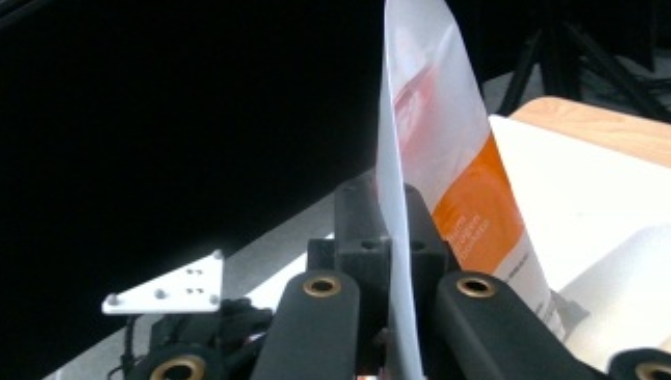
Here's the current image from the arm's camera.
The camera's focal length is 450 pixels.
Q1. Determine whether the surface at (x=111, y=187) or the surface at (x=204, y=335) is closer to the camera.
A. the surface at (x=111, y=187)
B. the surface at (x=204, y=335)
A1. B

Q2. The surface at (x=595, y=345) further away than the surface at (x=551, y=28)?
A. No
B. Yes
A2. A

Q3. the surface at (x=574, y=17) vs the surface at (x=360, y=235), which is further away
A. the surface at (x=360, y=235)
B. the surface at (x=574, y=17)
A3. B

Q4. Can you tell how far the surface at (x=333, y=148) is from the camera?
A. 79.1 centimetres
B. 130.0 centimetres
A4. B

